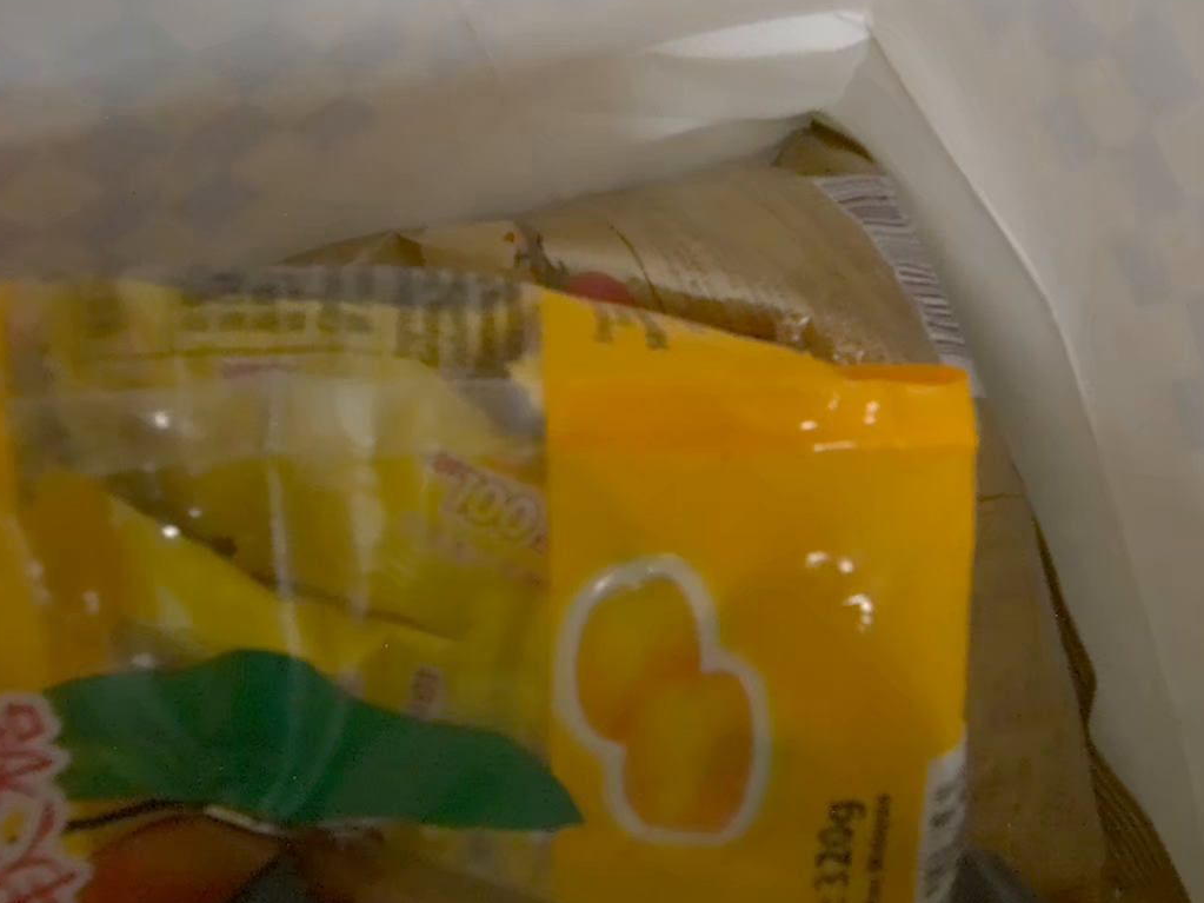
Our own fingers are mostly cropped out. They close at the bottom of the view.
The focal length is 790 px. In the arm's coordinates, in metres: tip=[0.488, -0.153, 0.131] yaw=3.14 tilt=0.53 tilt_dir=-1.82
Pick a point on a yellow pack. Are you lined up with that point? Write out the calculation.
Yellow pack: at (280, 698)
Going straight down, the gripper lands at: (632, 894)
Offset right in the picture ≈ -0.035 m
Offset up in the picture ≈ 0.027 m
Picture right, in the arm's axes = (cos(yaw), sin(yaw)) = (cos(3.14), sin(3.14)) = (-1.000, 0.002)
Picture up, in the arm's axes = (-sin(yaw), cos(yaw)) = (-0.002, -1.000)
Move = offset right * picture right + offset up * picture up = -0.035 * (-1.000, 0.002) + 0.027 * (-0.002, -1.000) = (0.035, -0.027) m
Goal = tip + move = (0.488, -0.153) + (0.035, -0.027) = (0.523, -0.180) m
Length of the move = sqrt(0.035^2 + (-0.027)^2) = 0.044 m
Lined up (within 0.02 m)? 0.044 >= 0.02, so no
